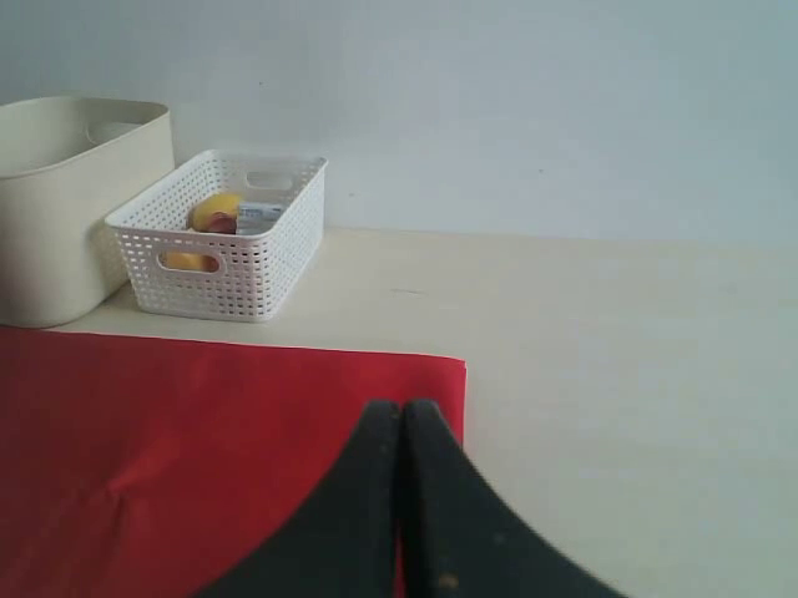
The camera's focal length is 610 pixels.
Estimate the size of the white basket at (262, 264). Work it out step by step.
True size ≈ 20.8 cm
Edge pixels: (111, 226), (318, 243)
Size in pixels = √((318 − 111)² + (243 − 226)²) = 208 px
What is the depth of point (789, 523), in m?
0.366
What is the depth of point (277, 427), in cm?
41.8
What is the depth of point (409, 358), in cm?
46.6
